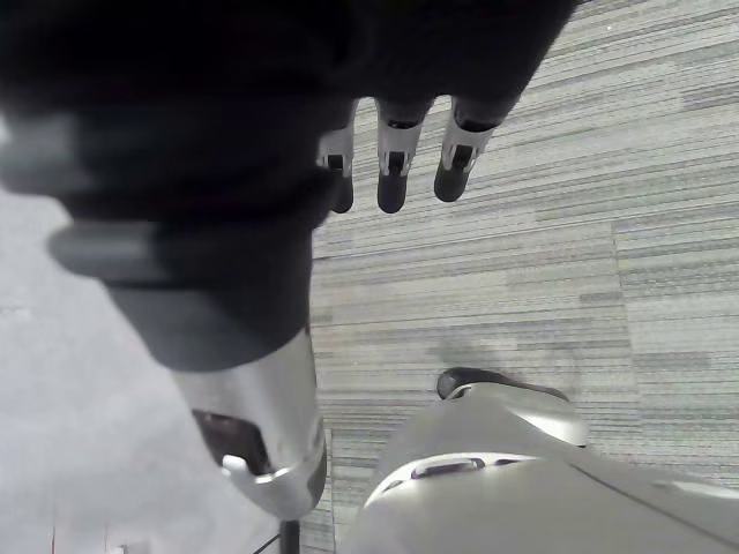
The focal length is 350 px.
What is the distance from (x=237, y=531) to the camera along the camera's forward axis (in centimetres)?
51.0

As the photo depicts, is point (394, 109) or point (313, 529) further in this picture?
point (313, 529)

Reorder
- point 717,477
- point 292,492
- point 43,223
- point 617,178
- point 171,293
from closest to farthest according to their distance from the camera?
point 171,293
point 292,492
point 43,223
point 717,477
point 617,178

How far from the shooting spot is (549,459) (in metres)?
0.14

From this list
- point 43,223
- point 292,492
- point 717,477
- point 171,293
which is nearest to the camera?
point 171,293

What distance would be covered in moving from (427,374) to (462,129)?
519 mm

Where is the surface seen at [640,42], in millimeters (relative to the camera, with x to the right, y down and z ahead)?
(450, -398, 547)

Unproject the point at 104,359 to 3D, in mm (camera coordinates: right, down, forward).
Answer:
(-264, 71, 362)

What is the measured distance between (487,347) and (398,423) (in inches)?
7.80

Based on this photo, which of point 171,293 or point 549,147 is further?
point 549,147

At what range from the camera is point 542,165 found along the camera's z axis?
577mm

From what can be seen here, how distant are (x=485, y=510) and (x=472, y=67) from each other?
0.433ft

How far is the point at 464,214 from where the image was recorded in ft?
2.01

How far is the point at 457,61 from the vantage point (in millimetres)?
62

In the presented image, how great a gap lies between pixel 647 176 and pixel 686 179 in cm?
4.9

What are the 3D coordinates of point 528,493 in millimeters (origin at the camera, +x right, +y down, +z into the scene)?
(60, 72, 124)

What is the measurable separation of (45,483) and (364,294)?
487 millimetres

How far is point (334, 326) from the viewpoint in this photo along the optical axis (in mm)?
677

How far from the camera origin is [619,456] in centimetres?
48.0

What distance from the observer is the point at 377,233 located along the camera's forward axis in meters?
0.67

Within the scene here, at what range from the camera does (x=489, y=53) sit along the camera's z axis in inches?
2.44

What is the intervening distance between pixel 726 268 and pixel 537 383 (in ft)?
0.97
